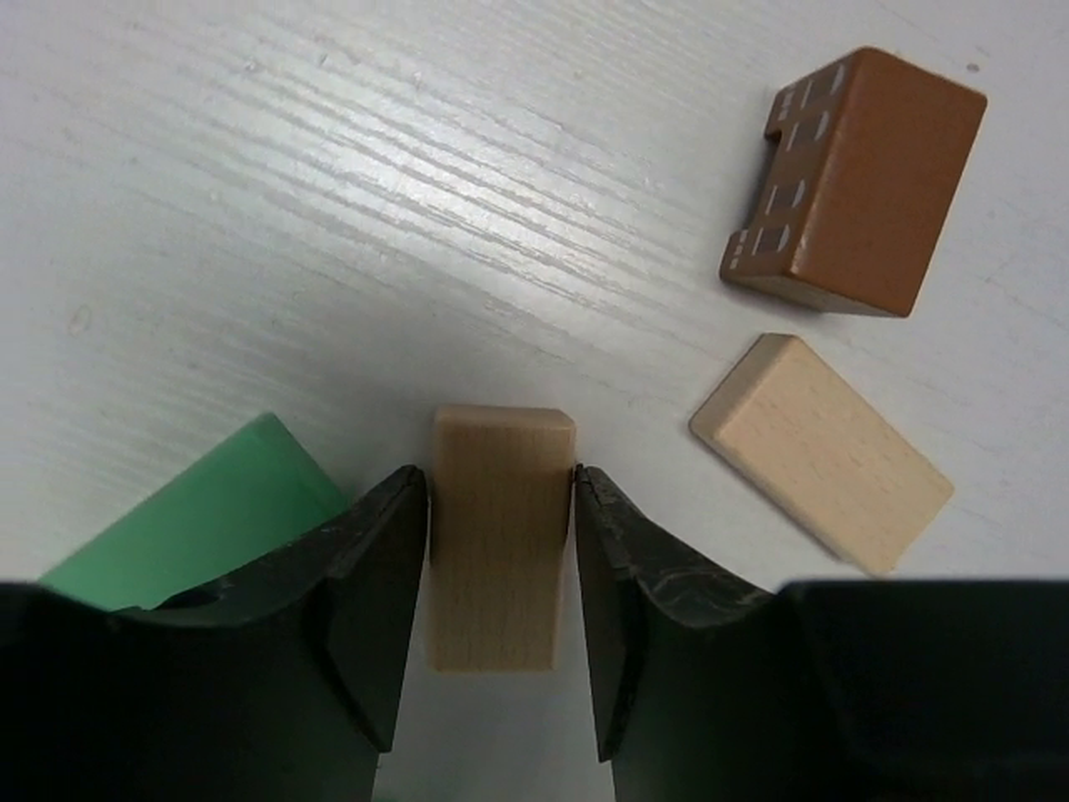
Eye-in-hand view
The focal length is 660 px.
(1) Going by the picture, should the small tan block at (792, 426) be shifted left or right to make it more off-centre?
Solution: right
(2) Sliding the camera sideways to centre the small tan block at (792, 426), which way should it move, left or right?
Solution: right
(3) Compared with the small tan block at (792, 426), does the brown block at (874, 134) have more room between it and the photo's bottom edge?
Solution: yes
